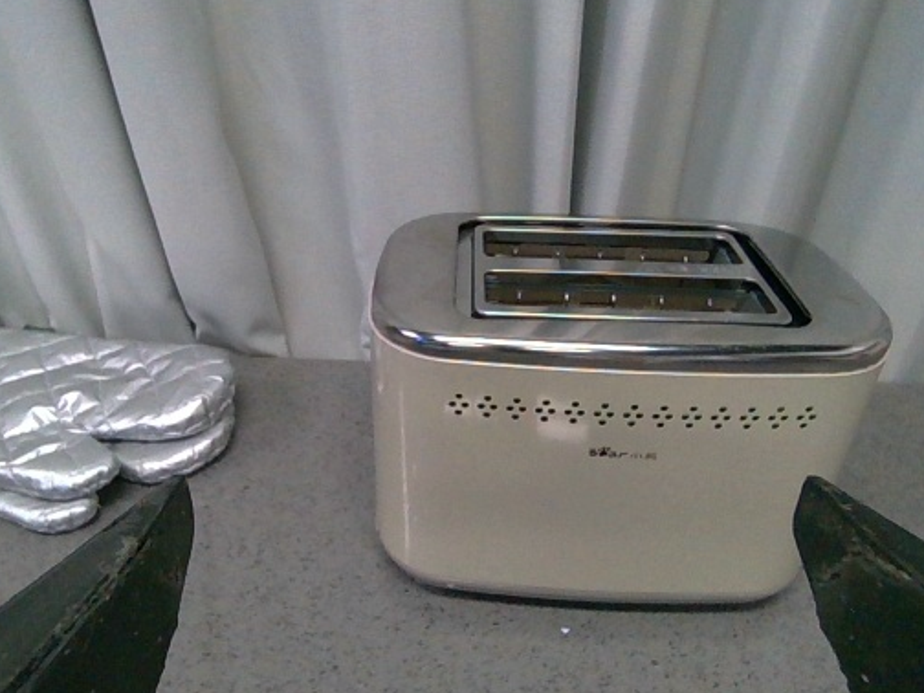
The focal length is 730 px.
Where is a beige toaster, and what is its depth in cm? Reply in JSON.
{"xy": [613, 400], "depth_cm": 33.1}
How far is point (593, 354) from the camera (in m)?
0.32
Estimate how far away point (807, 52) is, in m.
0.49
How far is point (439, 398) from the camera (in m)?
0.34
